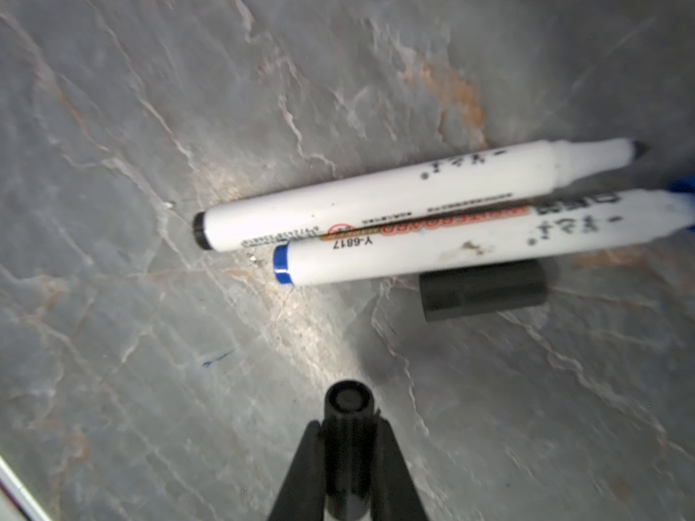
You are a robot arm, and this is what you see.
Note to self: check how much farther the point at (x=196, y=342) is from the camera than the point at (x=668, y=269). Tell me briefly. Around 3.0 cm, I think.
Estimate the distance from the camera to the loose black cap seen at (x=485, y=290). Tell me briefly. I'd say 9.4 cm.
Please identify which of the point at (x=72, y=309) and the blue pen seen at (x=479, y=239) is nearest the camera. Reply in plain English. The blue pen seen at (x=479, y=239), by the look of it.
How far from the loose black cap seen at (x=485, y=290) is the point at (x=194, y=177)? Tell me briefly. Around 9.8 cm, point to point.
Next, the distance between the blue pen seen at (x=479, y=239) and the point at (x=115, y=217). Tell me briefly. I'd say 12.3 cm.
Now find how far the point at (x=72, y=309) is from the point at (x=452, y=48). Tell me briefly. About 16.2 cm.
